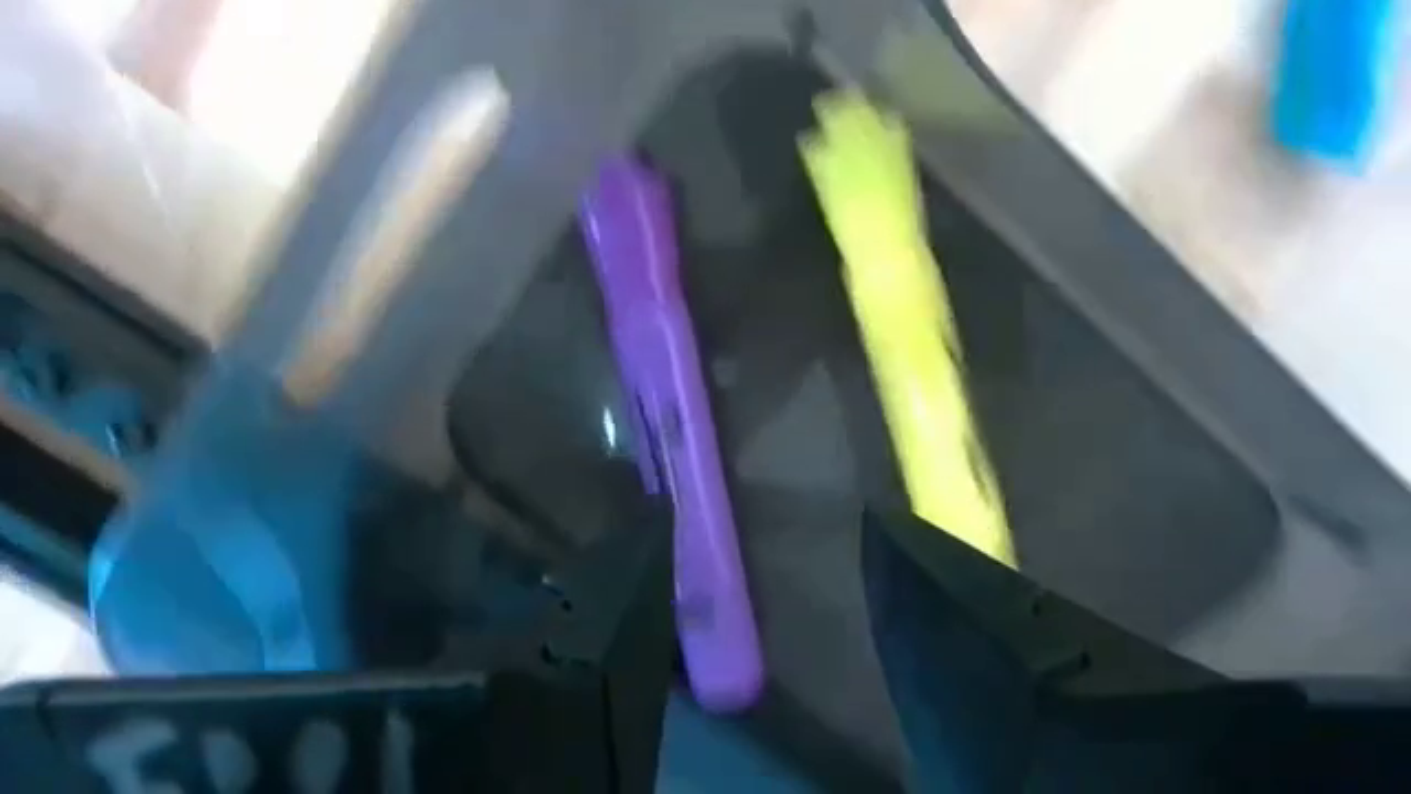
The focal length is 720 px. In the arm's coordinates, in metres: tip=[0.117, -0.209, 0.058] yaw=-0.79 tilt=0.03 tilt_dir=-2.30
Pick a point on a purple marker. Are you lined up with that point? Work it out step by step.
Purple marker: at (649, 398)
Where the gripper would land: (758, 404)
Offset right in the image ≈ -0.023 m
Offset up in the image ≈ 0.004 m
Image right, in the arm's axes = (cos(yaw), sin(yaw)) = (cos(-0.79), sin(-0.79)) = (0.704, -0.710)
Image up, in the arm's axes = (-sin(yaw), cos(yaw)) = (0.710, 0.704)
Move = offset right * image right + offset up * image up = -0.023 * (0.704, -0.710) + 0.004 * (0.710, 0.704) = (-0.013, 0.019) m
New position = tip + move = (0.117, -0.209) + (-0.013, 0.019) = (0.104, -0.190) m
Distance to move = sqrt((-0.013)^2 + 0.019^2) = 0.023 m
Lined up (within 0.02 m)? 0.023 >= 0.02, so no
